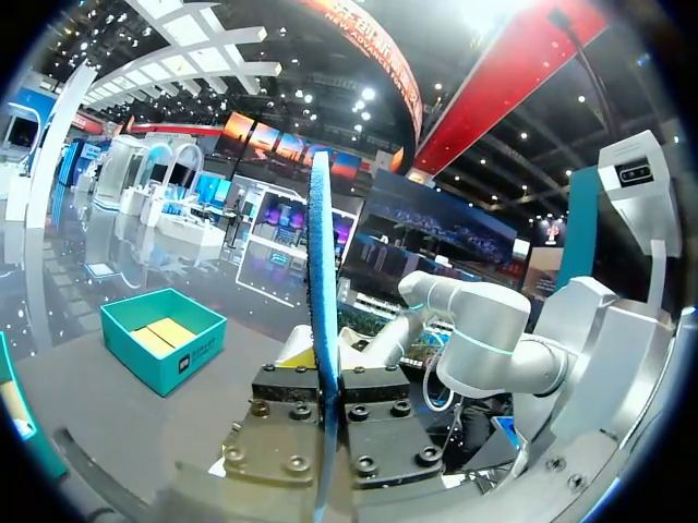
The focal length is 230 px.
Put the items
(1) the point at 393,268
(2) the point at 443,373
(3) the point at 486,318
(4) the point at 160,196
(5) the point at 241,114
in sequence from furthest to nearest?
(5) the point at 241,114 → (4) the point at 160,196 → (1) the point at 393,268 → (2) the point at 443,373 → (3) the point at 486,318

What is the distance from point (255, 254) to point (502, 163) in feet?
23.430

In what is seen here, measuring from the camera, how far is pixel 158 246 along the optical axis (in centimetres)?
365.6

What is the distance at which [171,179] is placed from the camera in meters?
4.250

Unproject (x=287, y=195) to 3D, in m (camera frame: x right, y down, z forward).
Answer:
(-1.508, -1.834, 6.220)

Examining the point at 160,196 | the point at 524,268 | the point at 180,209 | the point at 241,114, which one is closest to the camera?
the point at 160,196

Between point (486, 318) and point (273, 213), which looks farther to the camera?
point (273, 213)

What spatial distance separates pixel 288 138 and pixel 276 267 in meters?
4.012

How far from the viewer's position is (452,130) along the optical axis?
384.9 centimetres

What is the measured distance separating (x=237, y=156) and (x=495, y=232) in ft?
22.796

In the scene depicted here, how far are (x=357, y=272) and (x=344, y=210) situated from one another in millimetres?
4164

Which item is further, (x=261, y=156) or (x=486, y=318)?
(x=261, y=156)

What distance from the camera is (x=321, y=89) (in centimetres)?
467.4

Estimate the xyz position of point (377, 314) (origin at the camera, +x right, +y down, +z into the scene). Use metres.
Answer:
(0.388, 0.564, 2.360)

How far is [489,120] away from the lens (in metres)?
3.009

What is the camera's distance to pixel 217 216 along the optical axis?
18.342ft

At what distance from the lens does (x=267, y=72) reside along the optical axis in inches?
149.66

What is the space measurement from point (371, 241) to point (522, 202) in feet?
21.226

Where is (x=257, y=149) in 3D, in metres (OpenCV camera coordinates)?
(-2.568, -3.433, 6.244)

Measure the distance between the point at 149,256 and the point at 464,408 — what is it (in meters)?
4.812

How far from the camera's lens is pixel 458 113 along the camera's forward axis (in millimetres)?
3343

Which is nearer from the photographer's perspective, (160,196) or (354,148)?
(160,196)

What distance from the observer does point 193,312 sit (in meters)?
0.743
